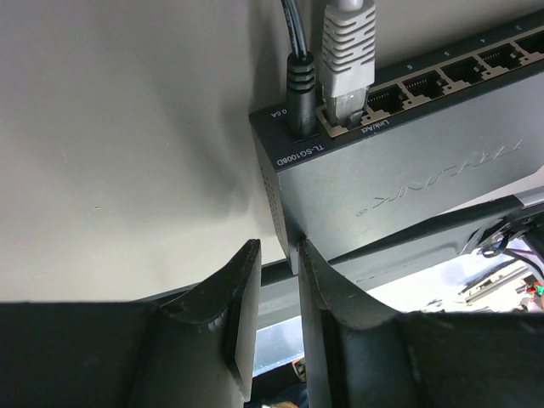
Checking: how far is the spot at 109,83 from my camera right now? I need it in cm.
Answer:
The spot at 109,83 sits about 8 centimeters away.
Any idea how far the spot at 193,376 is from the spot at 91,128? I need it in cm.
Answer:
They're about 7 centimeters apart.
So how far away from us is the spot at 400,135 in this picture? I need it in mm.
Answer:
Estimated at 108 millimeters.
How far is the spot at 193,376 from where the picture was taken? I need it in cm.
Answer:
It's about 5 centimeters away.
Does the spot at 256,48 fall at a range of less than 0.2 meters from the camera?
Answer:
yes
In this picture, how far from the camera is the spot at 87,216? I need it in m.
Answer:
That's 0.12 meters.
